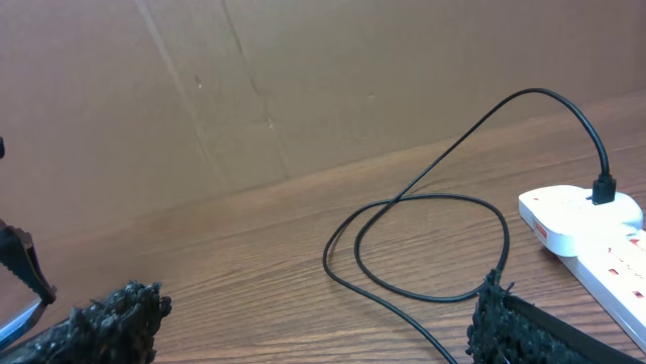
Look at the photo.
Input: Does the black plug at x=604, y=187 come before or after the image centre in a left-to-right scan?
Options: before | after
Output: after
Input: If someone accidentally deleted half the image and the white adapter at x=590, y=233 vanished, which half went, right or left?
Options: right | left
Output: right
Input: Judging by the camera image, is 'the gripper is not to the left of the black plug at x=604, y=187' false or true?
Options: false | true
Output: false
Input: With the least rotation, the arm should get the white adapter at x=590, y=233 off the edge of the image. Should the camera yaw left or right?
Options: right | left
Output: left
